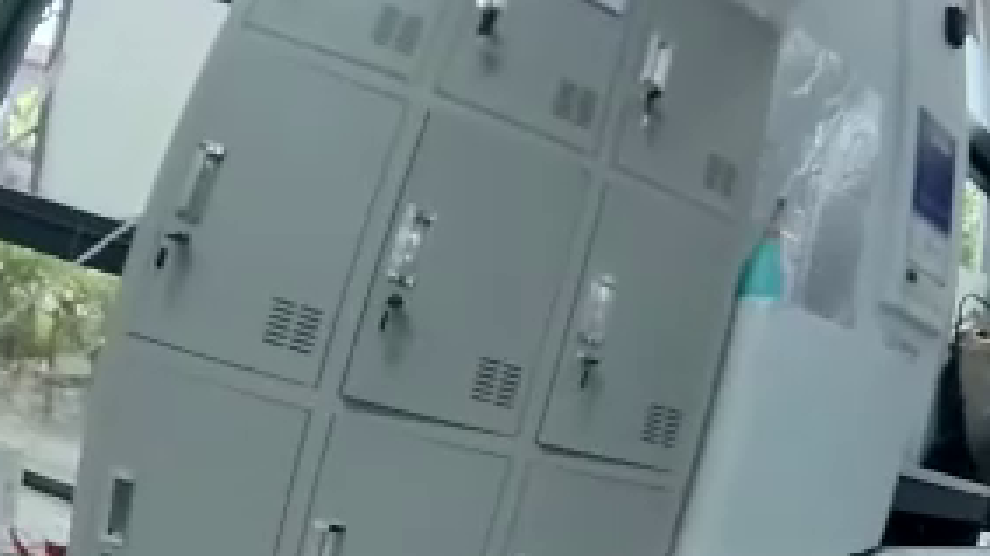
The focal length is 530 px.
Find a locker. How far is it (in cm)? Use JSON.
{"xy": [488, 215], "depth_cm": 74.6}
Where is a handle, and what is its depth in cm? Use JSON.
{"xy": [323, 550], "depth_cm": 67.6}
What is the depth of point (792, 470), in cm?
87.4
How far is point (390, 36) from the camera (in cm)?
69.6
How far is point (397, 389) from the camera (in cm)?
70.7
